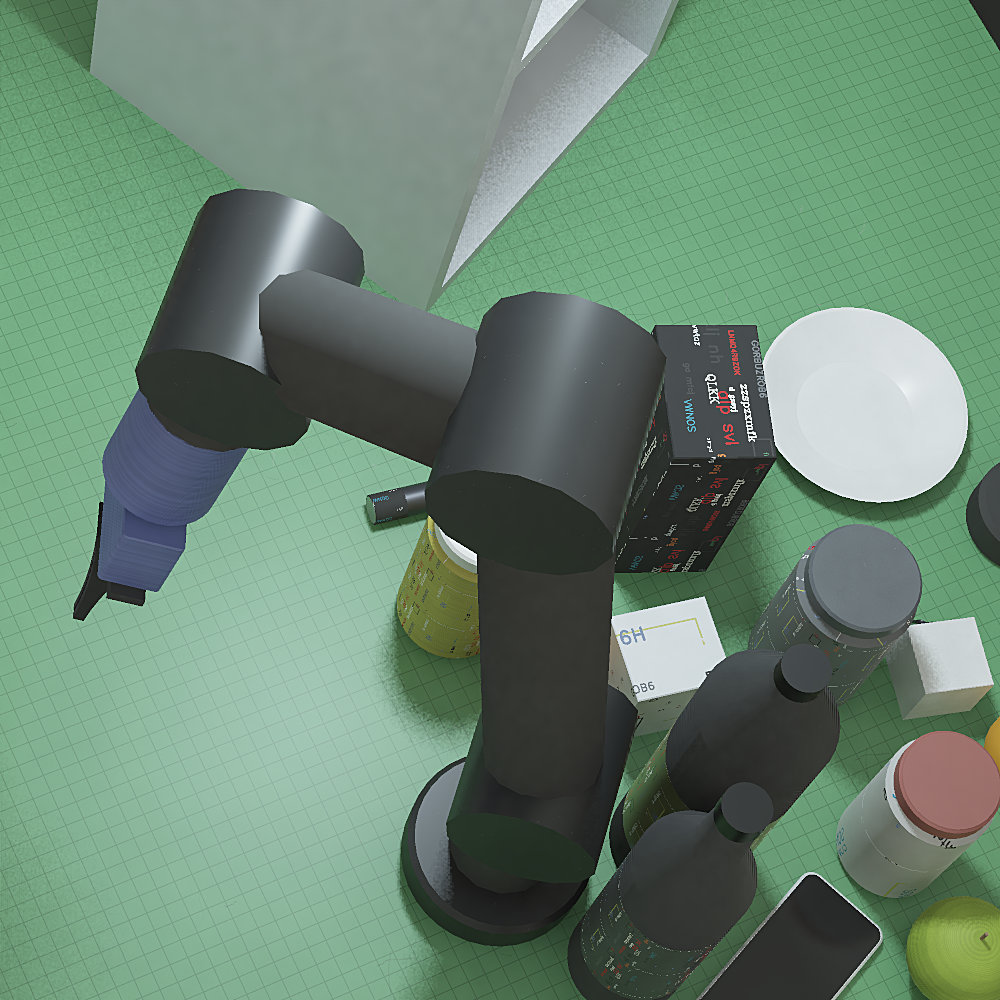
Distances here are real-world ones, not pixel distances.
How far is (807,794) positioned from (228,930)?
40.5 cm

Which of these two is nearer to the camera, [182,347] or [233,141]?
[182,347]

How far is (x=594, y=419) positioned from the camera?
1341 millimetres

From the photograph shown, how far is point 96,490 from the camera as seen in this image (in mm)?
1941

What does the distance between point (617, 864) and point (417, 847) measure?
142 mm

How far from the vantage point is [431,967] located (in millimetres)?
1844

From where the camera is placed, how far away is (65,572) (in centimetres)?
191.1

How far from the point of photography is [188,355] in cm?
145.4

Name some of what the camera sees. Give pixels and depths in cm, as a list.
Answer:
- cube [939, 668]: 194.8 cm

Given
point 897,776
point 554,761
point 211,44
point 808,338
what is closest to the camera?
point 554,761

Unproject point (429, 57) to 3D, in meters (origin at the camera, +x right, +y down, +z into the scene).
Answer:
(-0.044, -0.278, 1.806)

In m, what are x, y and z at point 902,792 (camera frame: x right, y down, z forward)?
(0.254, 0.184, 1.813)

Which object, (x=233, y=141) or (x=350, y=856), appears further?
(x=233, y=141)

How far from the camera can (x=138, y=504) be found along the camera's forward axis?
62.46 inches

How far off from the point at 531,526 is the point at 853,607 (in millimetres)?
539

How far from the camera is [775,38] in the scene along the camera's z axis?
7.252ft

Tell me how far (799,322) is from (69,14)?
576 millimetres

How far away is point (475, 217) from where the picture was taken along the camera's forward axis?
2069 mm
